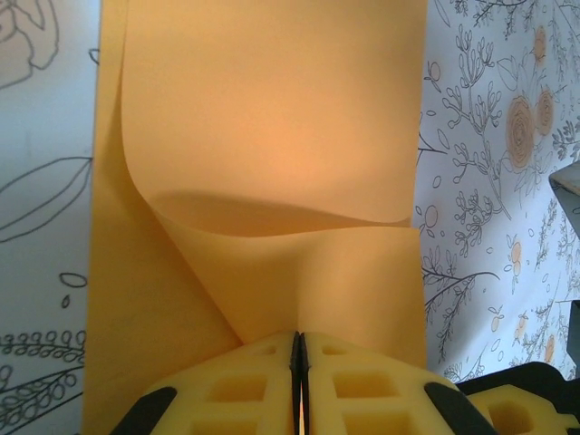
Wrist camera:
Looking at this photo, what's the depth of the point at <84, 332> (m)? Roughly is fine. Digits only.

0.06

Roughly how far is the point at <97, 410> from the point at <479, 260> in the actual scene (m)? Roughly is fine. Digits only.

0.16

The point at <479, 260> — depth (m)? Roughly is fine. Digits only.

0.17

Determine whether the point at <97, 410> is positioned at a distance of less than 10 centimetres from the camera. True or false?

True.

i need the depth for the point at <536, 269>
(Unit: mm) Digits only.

220

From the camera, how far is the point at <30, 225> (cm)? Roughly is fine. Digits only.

6

